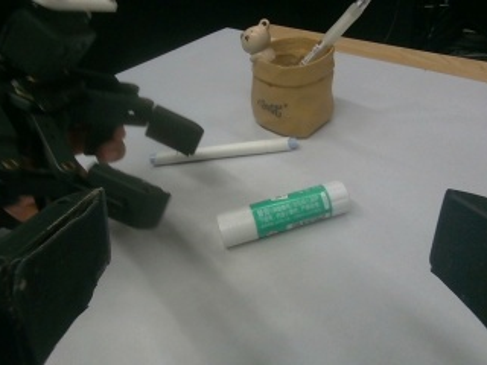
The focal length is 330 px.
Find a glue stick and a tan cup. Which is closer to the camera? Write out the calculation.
Glue stick: pixel (296, 209), depth ≈ 23.3 cm
Tan cup: pixel (292, 102), depth ≈ 30.6 cm
Compare the depths: 23.3 < 30.6
Closer: glue stick
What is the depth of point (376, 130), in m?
0.323
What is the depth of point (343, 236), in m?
0.235
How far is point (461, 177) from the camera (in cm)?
25.9
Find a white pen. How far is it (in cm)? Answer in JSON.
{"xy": [277, 145], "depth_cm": 31.6}
